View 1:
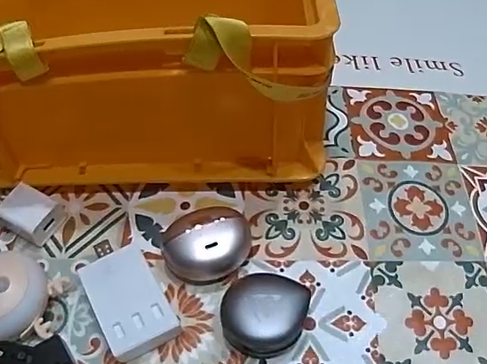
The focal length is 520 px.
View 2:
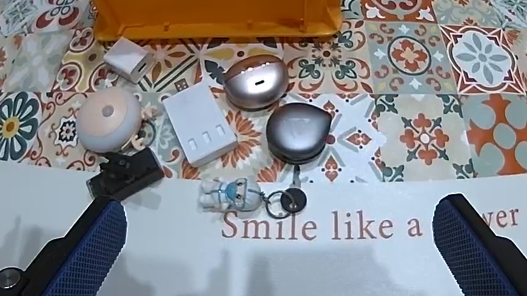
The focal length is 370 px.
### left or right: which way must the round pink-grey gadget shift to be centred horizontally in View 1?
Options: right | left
right

